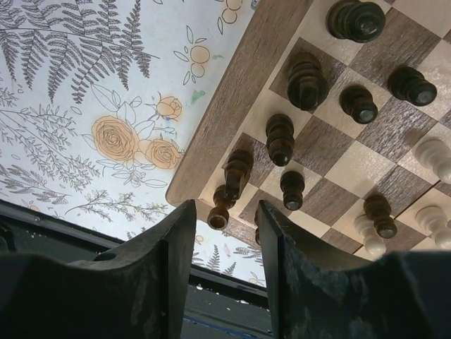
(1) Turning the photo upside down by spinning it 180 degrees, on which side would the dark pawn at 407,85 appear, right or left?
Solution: left
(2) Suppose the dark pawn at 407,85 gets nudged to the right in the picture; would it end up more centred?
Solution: no
